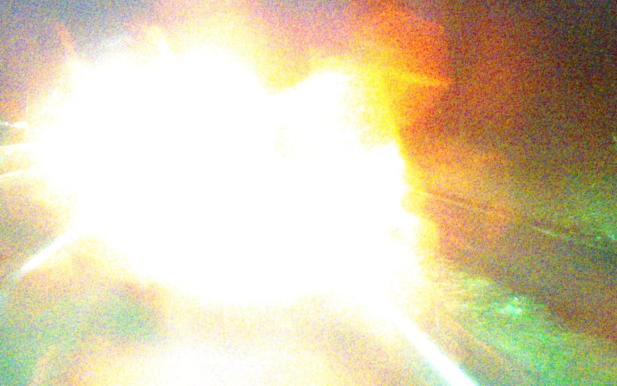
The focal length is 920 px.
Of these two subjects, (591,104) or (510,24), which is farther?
(510,24)

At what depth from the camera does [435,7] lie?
119 ft

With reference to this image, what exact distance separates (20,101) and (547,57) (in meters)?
19.3

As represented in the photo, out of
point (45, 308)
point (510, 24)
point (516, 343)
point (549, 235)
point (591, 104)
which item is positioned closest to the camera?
point (516, 343)

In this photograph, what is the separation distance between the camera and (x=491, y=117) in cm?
2757

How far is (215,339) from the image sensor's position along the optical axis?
7.15m

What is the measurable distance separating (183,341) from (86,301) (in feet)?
3.14

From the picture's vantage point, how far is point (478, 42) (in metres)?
30.7

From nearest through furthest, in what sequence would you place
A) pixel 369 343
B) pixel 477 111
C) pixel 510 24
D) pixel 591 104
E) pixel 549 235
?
pixel 369 343 → pixel 549 235 → pixel 591 104 → pixel 510 24 → pixel 477 111

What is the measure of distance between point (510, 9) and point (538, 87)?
2.86m

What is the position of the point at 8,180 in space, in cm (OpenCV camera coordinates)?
(-810, -30, 2419)

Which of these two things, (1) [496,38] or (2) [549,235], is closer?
(2) [549,235]

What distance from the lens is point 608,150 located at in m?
20.3

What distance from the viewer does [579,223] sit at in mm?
16369

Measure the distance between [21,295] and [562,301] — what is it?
4.76m

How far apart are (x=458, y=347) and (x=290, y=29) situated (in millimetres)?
2674

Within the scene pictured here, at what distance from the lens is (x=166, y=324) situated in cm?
719

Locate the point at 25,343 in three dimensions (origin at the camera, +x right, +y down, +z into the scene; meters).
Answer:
(-2.04, 1.04, 6.56)

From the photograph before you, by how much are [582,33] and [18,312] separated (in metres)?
18.4

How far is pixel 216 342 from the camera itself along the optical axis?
7.21 m

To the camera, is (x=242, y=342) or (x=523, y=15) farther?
(x=523, y=15)

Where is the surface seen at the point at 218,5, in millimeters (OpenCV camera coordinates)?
(-702, -1397, 7083)

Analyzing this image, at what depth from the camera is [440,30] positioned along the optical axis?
3222 centimetres
